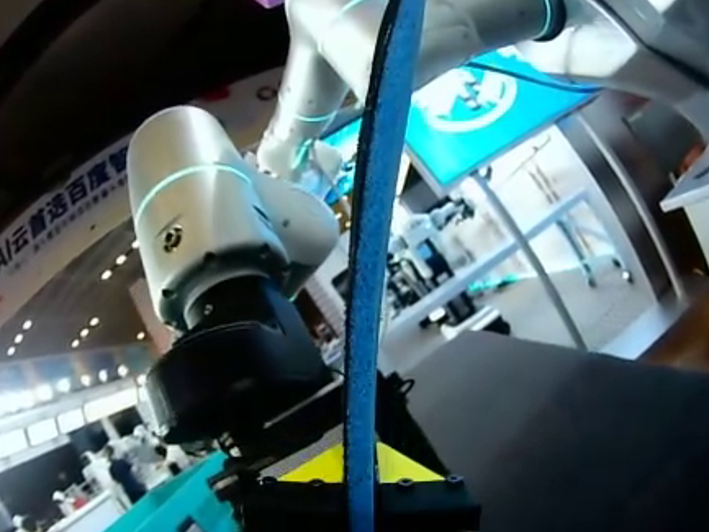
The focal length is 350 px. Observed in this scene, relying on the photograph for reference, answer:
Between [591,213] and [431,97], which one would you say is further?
[591,213]

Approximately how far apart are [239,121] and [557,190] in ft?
15.558

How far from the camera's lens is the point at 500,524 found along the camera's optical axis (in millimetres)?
208

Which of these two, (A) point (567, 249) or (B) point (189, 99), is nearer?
(A) point (567, 249)

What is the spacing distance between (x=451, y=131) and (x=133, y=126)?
546.1 cm

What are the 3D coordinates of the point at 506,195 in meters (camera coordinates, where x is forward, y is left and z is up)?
(3.688, -1.739, 0.855)

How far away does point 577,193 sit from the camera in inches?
81.12

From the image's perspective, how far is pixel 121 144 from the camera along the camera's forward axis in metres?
4.687

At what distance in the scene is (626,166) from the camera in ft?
4.179

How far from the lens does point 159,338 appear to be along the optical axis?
596.5 cm

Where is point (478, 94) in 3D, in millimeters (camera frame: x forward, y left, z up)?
(1384, -556, 808)

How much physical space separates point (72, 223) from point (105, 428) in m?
3.652

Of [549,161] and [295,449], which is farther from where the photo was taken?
[549,161]

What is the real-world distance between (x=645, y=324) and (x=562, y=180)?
80.16 inches

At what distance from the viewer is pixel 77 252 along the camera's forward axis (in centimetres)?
471.1

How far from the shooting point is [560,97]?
1.302 metres

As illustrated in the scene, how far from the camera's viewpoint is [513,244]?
2.000 meters

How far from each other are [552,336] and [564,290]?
3.068 feet

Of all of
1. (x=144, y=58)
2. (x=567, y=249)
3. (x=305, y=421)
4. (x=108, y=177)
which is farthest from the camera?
(x=108, y=177)

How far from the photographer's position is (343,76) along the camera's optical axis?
0.326 metres

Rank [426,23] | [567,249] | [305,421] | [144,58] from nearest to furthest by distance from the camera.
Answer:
[305,421]
[426,23]
[567,249]
[144,58]

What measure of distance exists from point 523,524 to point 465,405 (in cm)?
30.0

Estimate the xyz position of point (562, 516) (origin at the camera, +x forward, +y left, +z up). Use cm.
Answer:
(17.1, -15.6, -17.9)
